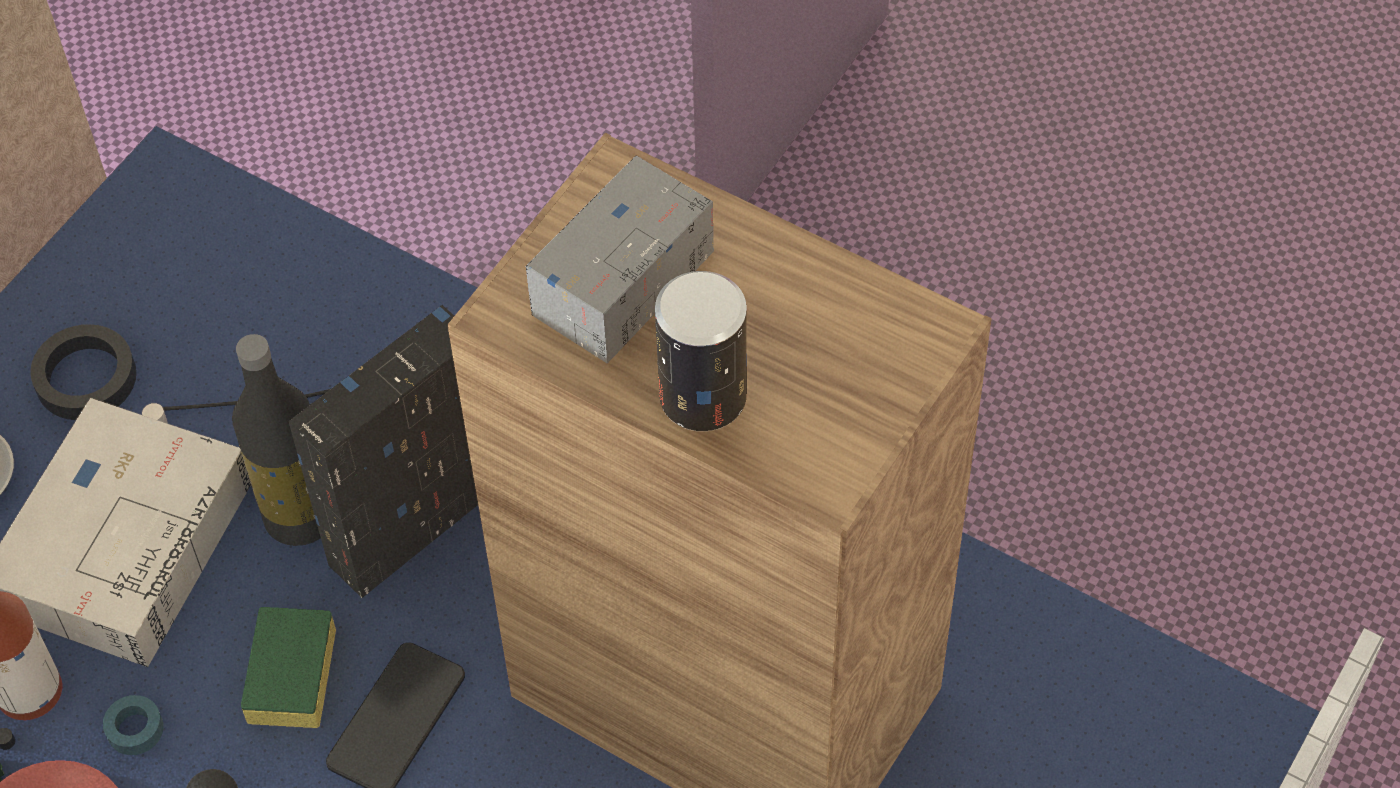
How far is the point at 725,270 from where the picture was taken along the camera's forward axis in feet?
6.582

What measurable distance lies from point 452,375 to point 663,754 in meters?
0.408

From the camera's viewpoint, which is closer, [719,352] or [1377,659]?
[719,352]

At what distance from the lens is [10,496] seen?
103.90 inches

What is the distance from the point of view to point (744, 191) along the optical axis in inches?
152.27

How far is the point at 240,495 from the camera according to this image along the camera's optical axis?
2622mm

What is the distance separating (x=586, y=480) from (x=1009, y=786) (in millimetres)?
633

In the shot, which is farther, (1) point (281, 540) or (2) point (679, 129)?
(2) point (679, 129)

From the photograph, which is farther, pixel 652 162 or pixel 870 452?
pixel 652 162

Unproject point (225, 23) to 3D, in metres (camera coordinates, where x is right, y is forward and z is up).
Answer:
(-0.764, 4.120, 0.597)

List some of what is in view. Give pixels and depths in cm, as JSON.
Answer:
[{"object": "can", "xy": [701, 350], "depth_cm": 182.9}, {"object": "box", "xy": [121, 529], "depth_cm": 253.9}]

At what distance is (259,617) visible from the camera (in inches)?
98.96

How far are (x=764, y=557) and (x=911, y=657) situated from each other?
0.375 m

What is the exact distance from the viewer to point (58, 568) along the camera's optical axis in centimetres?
251.6

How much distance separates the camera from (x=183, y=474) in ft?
8.442

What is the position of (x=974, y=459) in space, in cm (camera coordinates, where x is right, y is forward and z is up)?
(39.1, 364.2, -9.3)

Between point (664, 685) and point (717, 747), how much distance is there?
8.6cm

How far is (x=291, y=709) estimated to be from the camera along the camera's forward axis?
8.063ft
